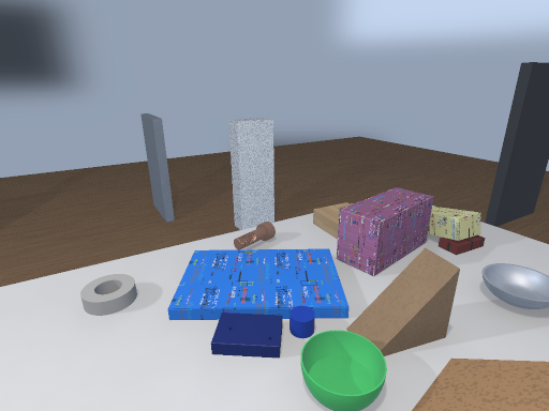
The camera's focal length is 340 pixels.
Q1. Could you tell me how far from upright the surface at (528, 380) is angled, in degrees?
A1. 56

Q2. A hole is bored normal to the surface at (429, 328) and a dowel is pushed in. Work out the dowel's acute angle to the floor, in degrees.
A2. 0

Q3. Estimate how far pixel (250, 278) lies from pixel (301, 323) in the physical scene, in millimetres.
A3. 111

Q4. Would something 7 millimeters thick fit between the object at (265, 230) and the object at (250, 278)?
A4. Yep.

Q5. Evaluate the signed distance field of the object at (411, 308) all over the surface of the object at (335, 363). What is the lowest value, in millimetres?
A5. 12

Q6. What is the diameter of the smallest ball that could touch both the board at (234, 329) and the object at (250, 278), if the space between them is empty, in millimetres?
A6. 5

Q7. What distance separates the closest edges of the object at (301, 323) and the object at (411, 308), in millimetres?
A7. 36

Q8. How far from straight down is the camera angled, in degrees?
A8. 70

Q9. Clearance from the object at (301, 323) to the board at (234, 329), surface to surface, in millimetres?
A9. 8

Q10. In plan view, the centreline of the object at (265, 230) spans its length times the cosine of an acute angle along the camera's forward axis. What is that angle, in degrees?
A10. 42

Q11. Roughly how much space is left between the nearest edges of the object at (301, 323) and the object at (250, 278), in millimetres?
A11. 4

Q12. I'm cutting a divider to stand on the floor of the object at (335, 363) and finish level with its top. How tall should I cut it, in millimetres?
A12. 26

